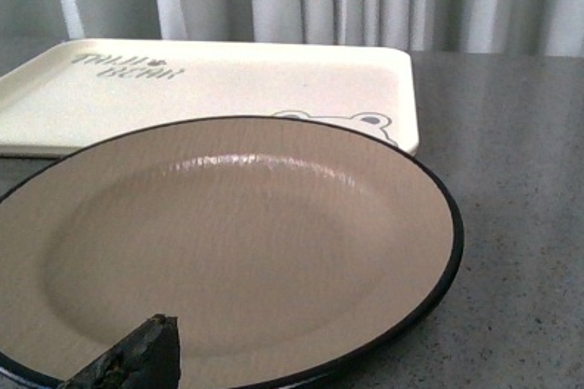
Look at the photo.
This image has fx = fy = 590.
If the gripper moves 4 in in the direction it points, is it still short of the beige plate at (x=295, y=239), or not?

yes

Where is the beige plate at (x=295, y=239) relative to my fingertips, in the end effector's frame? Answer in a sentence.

Move 1.6 in to the left, 4.0 in down and 7.2 in forward.

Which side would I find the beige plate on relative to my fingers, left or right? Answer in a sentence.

That's left.

